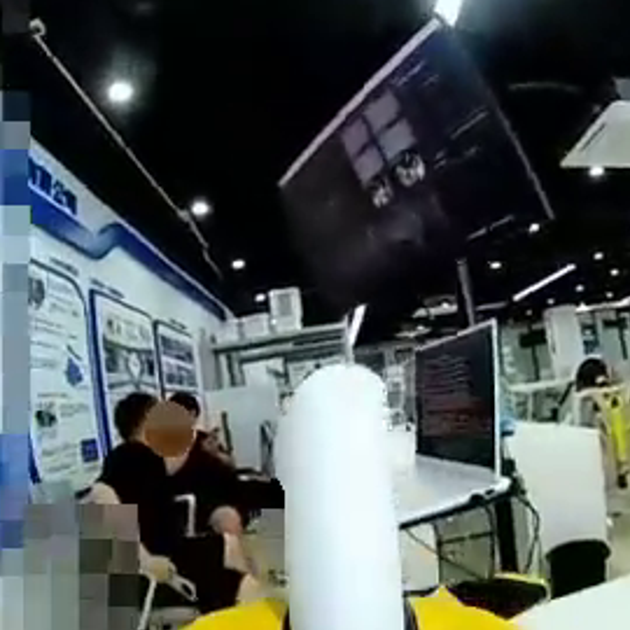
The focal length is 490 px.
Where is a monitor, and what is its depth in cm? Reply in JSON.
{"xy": [456, 372], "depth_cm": 84.5}
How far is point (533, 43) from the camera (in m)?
2.147
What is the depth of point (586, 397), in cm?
236.7
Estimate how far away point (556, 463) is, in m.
1.908
